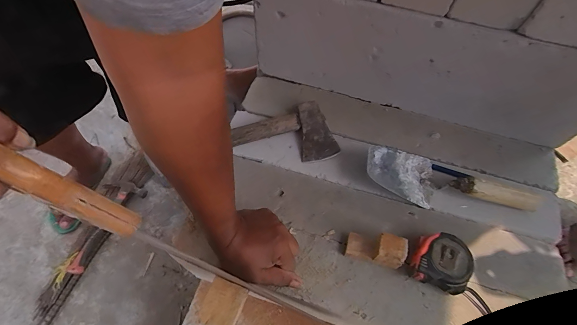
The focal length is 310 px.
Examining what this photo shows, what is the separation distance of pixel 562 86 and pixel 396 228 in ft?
1.16

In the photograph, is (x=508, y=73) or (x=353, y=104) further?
(x=353, y=104)

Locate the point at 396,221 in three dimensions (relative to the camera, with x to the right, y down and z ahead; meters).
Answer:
(0.179, 0.097, 0.519)

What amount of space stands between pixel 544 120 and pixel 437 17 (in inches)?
11.64

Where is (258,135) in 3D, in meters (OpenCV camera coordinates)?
(-0.055, -0.049, 0.572)

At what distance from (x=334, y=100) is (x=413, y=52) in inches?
7.08

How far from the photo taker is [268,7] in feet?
1.75

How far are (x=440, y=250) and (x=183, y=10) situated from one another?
0.45 meters

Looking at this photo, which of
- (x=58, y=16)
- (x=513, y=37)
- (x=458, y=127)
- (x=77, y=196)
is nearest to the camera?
(x=77, y=196)

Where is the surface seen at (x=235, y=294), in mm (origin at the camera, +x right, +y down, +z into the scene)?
(-72, 179, 427)

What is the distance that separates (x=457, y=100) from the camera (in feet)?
1.90

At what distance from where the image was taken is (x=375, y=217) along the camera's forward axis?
0.52 m

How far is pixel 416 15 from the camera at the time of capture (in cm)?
47.1

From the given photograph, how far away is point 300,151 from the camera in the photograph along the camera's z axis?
0.58 m

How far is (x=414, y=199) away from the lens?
52.8 cm

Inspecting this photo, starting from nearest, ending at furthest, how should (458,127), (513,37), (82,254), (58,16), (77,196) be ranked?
(77,196) < (58,16) < (513,37) < (458,127) < (82,254)

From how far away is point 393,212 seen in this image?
52.7cm

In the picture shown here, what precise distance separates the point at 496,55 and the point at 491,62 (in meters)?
0.01

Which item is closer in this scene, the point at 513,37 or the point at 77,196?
the point at 77,196

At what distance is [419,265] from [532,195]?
0.24 metres

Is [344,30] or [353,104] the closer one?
[344,30]

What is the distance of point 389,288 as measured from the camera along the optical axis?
1.550ft

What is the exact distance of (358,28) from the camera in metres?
0.52
